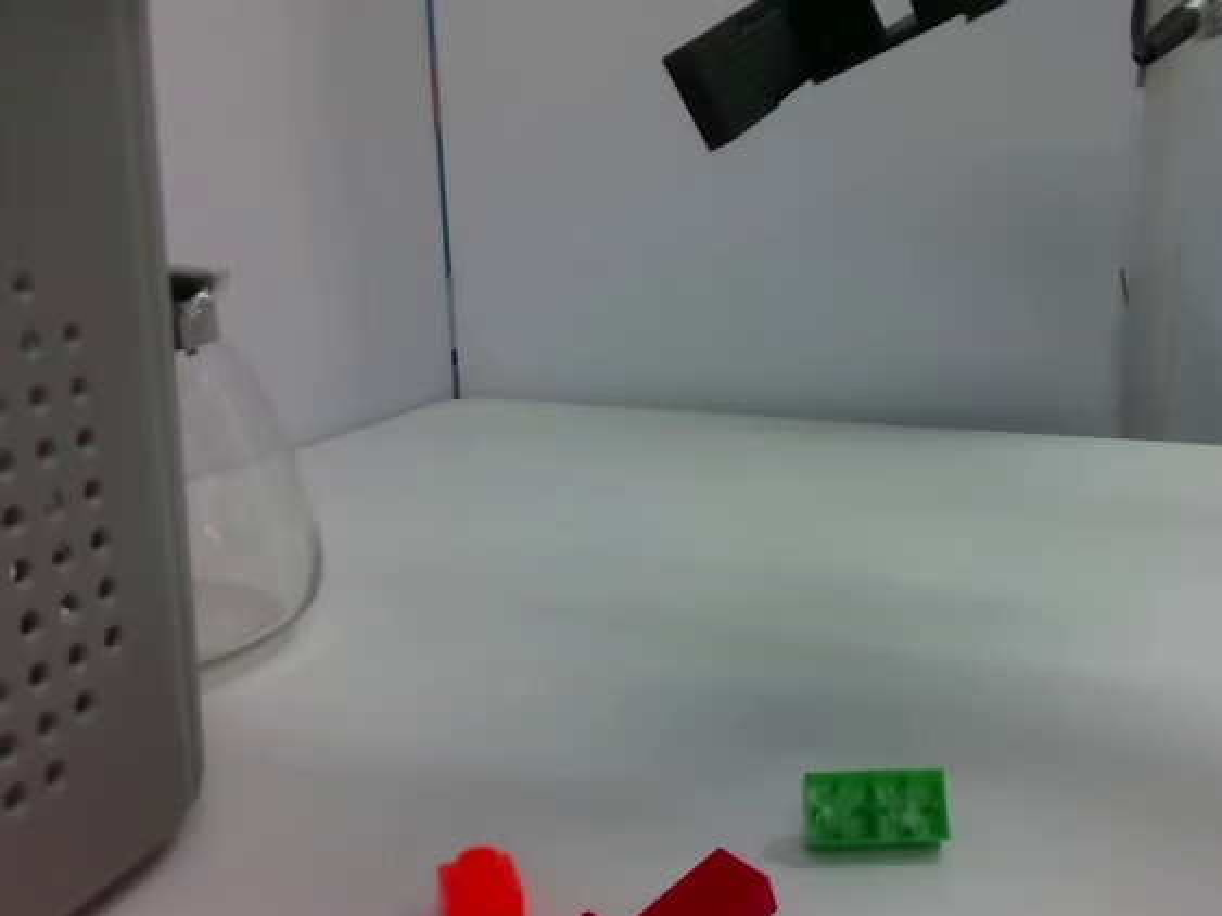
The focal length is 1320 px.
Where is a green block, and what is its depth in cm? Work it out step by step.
Pixel: (856, 808)
Edge pixels: (803, 812), (946, 808)
Apparent span = √((946 − 803)² + (812 − 808)²) = 143 px
Real span ≈ 3.2 cm
Depth = focal length × real span ÷ apparent span = 1320 × 3.2 ÷ 143 = 29.5 cm
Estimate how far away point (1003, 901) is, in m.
0.280
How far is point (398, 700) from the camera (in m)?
0.387
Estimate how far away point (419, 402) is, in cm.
79.5
